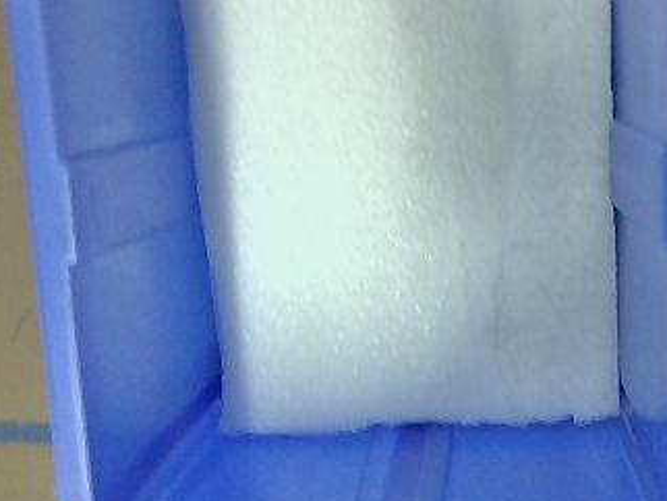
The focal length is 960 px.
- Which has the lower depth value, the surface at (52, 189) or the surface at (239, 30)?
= surface at (52, 189)
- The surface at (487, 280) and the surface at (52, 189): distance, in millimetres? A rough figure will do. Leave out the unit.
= 172
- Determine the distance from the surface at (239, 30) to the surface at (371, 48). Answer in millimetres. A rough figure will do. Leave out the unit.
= 53
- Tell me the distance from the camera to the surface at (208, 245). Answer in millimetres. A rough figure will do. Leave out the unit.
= 401
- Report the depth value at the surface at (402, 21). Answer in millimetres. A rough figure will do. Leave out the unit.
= 374
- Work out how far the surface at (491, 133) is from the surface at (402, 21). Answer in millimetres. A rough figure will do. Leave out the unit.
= 56
